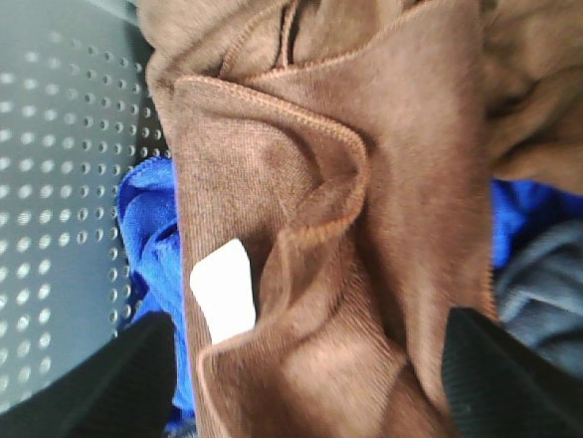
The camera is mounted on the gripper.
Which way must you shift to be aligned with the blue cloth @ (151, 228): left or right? left
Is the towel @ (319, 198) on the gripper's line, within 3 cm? yes
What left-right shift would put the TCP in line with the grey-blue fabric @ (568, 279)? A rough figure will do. right by 4 in
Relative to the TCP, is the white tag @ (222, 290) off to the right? no
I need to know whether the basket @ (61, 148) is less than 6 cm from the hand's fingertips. no
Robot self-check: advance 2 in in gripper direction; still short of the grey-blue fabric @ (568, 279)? yes
